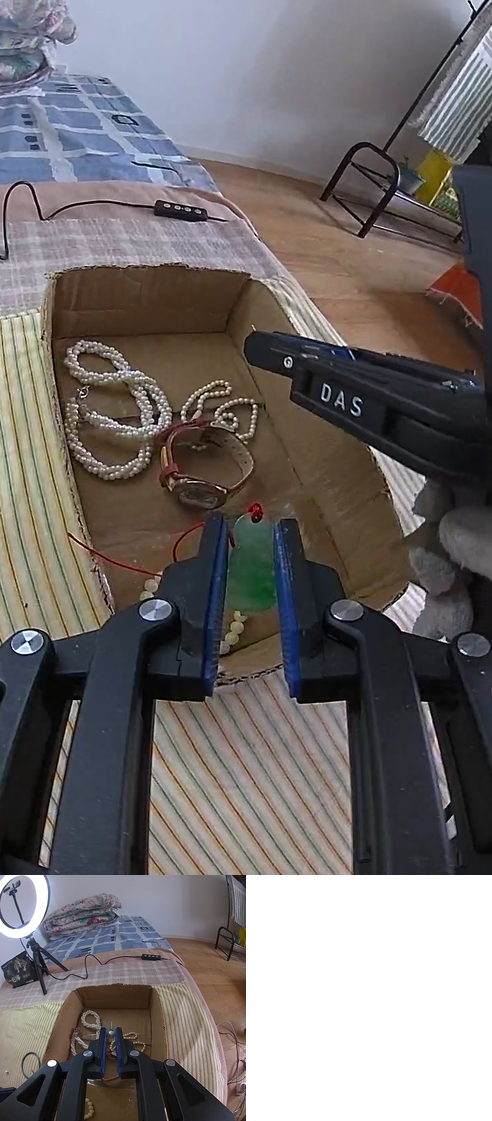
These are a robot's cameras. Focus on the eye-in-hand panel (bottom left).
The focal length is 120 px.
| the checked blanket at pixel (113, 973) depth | 349 millimeters |
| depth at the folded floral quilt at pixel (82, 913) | 755 millimeters |
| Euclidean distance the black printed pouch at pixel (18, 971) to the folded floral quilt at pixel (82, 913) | 738 millimeters |
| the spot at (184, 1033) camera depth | 199 millimeters |
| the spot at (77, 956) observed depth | 514 millimeters |
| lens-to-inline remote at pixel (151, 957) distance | 385 millimeters |
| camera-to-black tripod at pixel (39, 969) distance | 308 millimeters |
